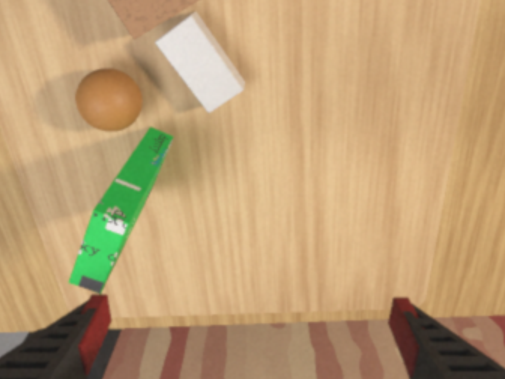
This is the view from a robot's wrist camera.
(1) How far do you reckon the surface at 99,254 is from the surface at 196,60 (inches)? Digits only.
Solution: 5
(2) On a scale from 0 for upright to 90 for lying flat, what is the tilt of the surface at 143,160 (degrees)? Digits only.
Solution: 0
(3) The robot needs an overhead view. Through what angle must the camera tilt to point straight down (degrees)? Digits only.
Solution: 30
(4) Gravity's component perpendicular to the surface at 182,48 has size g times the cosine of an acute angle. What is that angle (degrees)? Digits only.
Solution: 0
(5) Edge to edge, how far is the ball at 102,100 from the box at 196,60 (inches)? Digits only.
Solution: 1
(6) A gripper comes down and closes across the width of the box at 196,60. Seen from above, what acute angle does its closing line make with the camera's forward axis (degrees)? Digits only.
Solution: 56
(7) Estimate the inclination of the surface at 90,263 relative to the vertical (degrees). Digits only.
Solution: 90
